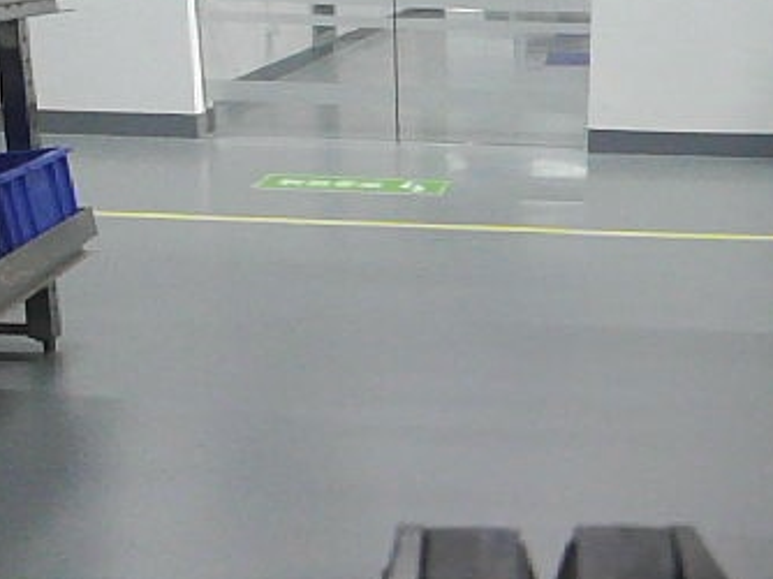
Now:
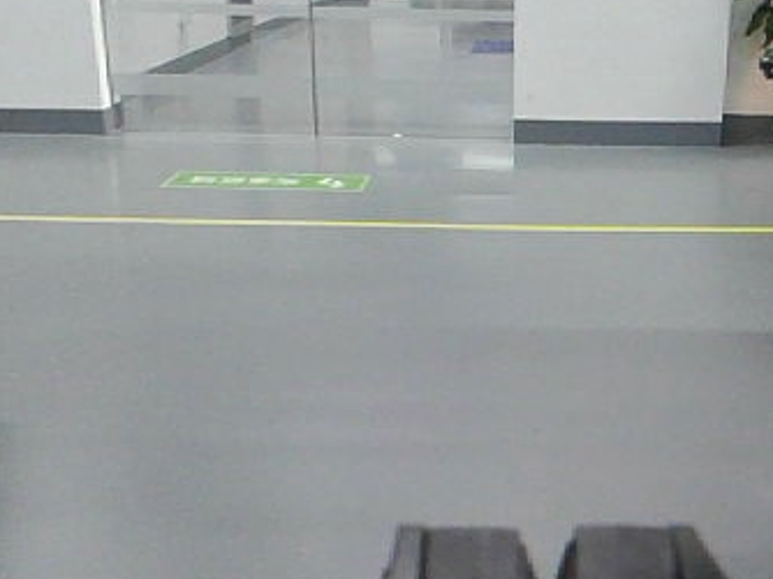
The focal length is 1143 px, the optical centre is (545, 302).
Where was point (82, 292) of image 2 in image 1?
[180, 285]
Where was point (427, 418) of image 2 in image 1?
[504, 407]
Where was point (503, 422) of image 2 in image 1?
[577, 413]
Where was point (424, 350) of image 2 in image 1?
[501, 345]
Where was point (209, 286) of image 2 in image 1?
[298, 281]
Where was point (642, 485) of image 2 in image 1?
[709, 474]
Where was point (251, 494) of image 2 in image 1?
[342, 470]
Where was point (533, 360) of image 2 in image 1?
[605, 356]
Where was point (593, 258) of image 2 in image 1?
[664, 263]
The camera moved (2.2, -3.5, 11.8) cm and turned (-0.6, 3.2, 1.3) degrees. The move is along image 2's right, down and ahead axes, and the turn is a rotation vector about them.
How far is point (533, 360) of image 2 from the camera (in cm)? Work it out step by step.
In image 1: (605, 356)
Lens distortion: small
Without the rotation = (605, 356) rotated by (0.6, -3.2, -1.3) degrees = (542, 343)
Disparity in y = 343 - 360 = -17 px
Pixels from centre = 343 - 302 = 41 px
Depth = (focal length · move down - pixels from centre · move ahead) / disparity = (1143 · (-3.5) - 41 · 11.8) / (-17) = (-4000.5 - 483.8) / (-17) = -4484.3 / (-17) = 263.8 cm
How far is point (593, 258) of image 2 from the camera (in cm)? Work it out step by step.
In image 1: (664, 263)
Lens distortion: small
Without the rotation = (664, 263) rotated by (0.6, -3.2, -1.3) degrees = (599, 249)
Disparity in y = 249 - 258 = -9 px, too small to triangulate
Depth by eye ≈ 344.4 cm
